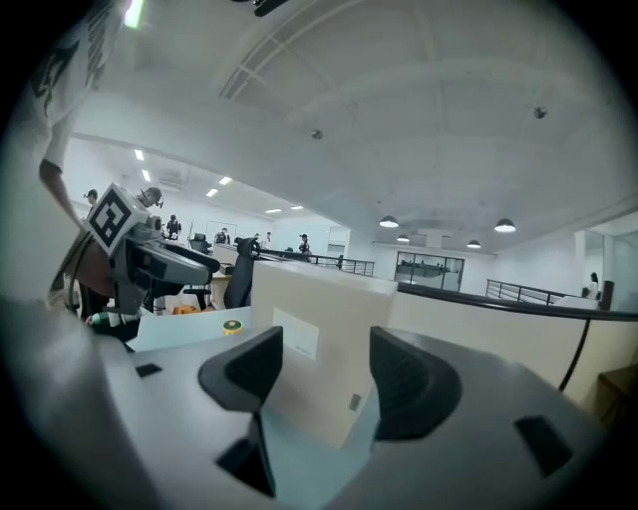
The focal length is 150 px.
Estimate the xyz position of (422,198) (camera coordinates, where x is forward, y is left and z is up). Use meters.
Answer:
(4.304, -3.117, 1.764)

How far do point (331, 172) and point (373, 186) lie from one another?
1.443 meters

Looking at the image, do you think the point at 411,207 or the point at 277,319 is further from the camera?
the point at 411,207

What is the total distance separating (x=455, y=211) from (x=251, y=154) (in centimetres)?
637.6

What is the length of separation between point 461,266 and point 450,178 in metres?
4.399

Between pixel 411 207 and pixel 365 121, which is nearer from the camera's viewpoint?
pixel 365 121

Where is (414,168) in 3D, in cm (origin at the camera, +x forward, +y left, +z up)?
(315.2, -216.4, 208.5)

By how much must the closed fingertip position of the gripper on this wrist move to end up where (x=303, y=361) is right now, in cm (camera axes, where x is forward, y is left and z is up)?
(10.0, 3.1, -12.1)

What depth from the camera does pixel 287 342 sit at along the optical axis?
222 millimetres

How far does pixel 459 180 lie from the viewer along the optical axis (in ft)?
9.685

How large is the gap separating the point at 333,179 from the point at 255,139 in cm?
220.6

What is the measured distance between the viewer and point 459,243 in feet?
16.892

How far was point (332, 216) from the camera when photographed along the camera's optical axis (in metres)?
4.468

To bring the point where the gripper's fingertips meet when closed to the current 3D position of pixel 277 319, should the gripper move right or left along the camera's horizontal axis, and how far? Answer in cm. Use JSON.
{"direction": "left", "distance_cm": 7.7}

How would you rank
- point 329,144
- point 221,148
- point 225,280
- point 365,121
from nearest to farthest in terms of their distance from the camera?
point 225,280 < point 221,148 < point 365,121 < point 329,144

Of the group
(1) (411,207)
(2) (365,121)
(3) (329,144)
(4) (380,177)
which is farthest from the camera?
(1) (411,207)

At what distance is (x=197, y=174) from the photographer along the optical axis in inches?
157.47

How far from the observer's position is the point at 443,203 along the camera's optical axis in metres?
4.214

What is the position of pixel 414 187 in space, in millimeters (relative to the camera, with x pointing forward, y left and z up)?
(3893, -2577, 1919)

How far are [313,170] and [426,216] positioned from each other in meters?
4.868

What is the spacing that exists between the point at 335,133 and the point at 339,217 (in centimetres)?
250.0

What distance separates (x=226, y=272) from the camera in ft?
4.321

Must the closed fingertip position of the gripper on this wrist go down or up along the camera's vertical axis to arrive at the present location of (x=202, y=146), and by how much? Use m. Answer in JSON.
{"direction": "up", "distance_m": 1.658}

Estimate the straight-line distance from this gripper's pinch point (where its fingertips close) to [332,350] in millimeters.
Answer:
114

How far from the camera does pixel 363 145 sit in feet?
9.226

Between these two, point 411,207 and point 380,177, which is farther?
point 411,207

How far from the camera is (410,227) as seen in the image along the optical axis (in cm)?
597.0
